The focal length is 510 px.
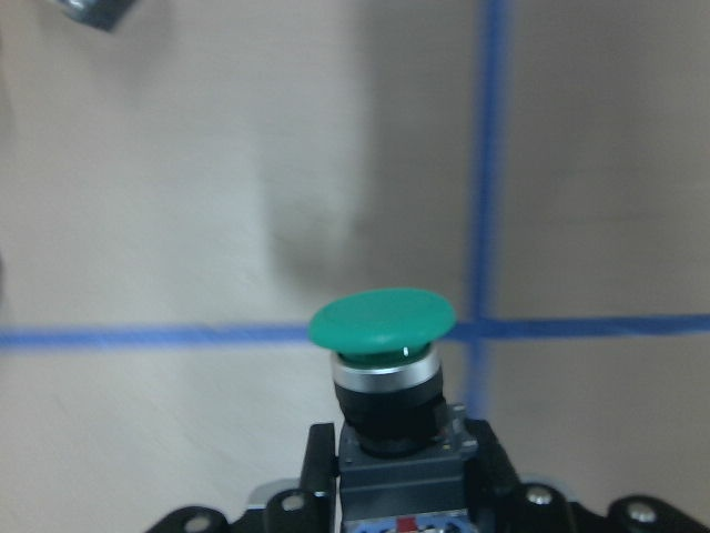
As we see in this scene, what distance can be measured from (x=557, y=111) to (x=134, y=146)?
0.17 metres

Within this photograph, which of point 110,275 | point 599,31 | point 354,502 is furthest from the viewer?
point 110,275

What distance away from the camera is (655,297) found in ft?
0.73

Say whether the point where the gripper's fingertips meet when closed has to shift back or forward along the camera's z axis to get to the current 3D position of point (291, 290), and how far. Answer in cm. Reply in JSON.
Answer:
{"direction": "forward", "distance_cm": 6.5}

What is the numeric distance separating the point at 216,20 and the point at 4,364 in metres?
0.18

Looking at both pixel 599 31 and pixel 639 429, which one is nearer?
pixel 599 31

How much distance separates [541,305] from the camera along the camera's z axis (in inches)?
8.80

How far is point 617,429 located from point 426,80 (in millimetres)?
175

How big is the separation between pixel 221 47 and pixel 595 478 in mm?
250

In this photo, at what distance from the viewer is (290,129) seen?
0.695 ft

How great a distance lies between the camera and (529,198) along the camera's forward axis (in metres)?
0.21

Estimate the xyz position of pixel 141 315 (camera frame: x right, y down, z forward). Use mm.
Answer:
(-96, 21, 228)

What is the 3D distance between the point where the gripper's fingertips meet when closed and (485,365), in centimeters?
8.1

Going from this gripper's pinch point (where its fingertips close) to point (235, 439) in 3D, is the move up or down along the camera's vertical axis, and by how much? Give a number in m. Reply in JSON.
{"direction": "down", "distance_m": 0.022}

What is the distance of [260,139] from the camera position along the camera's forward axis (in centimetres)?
21.3

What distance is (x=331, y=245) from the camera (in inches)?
8.68

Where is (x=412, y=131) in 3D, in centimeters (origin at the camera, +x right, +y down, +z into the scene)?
(2.2, -5.6, 20.9)

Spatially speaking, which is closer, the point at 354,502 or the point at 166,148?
the point at 354,502

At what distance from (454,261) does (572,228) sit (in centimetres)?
5.1

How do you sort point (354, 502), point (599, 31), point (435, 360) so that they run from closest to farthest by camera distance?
point (354, 502) → point (435, 360) → point (599, 31)

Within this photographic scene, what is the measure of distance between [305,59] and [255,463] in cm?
18.0

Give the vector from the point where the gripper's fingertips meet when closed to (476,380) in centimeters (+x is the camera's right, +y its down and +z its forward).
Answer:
(4.0, -0.8, 6.8)

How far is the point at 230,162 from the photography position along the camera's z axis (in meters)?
0.21

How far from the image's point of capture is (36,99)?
0.688ft

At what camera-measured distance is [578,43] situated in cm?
20.2

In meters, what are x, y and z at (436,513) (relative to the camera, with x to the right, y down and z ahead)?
(0.017, 0.054, 0.114)
